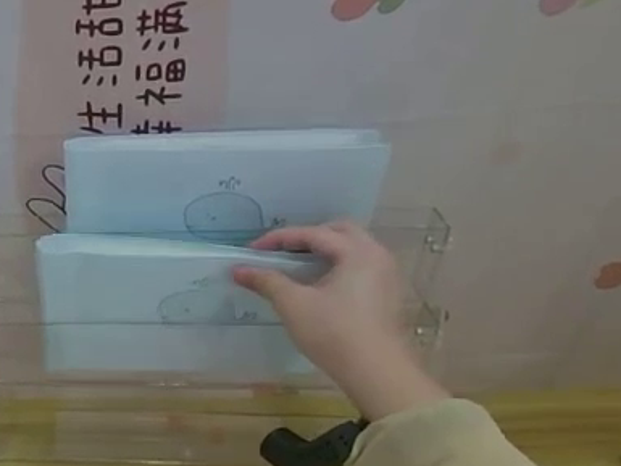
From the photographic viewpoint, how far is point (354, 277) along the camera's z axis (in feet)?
1.743

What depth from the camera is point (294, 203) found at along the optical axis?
1.988 feet

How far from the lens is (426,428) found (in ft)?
1.482

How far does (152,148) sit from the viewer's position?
565 millimetres

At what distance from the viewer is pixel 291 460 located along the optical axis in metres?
0.483

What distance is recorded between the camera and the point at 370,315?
0.515 metres

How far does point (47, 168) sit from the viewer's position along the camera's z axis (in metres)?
0.621

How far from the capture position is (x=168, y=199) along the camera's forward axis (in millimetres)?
584

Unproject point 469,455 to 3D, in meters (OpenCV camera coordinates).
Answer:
(0.081, 0.131, 0.443)

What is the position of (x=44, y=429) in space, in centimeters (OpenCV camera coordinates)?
(-25.2, 21.7, 71.9)

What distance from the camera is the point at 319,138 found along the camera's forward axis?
0.605m
